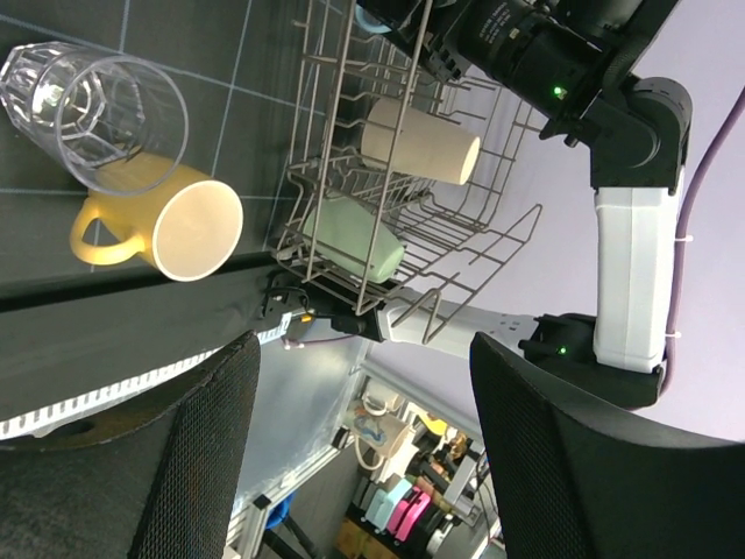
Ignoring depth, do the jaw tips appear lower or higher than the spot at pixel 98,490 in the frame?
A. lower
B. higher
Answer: B
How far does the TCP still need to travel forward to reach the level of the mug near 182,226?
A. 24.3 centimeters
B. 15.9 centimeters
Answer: B
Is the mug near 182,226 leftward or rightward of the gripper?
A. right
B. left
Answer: B
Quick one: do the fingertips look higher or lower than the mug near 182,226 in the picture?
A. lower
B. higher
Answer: A
